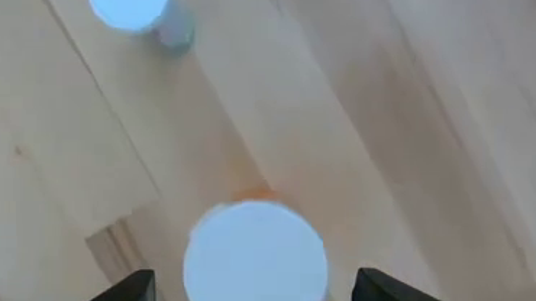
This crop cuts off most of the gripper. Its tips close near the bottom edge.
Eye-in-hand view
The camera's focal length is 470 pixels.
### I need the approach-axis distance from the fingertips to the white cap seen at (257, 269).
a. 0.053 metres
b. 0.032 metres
b.

